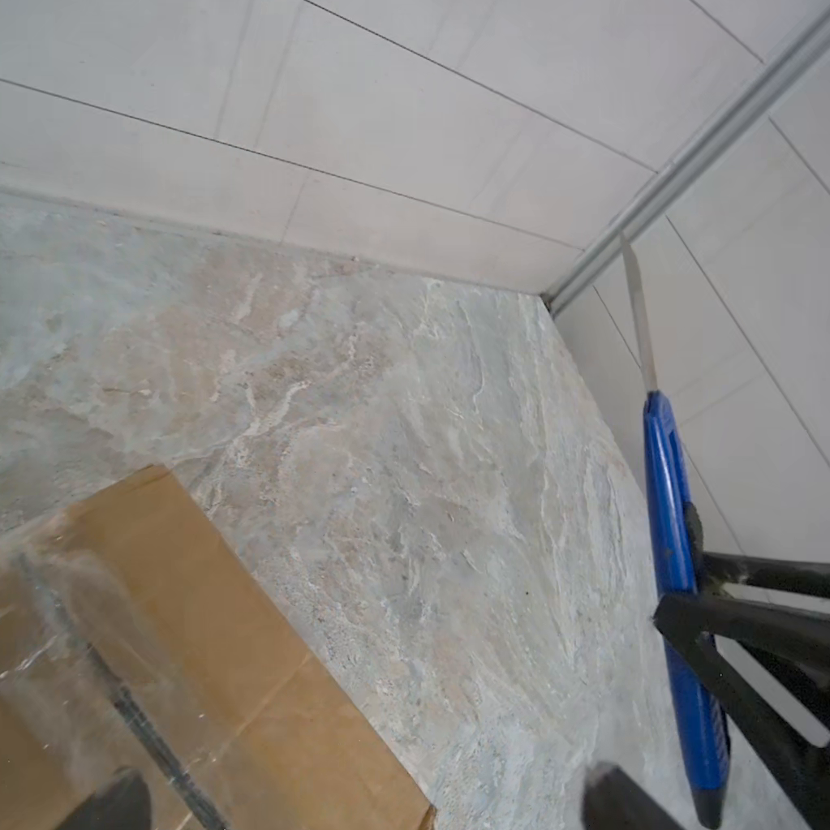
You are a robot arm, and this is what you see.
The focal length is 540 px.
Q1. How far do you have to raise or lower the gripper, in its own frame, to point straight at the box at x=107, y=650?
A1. Down by 0.043 m.

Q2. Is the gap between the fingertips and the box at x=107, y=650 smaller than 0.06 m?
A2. No.

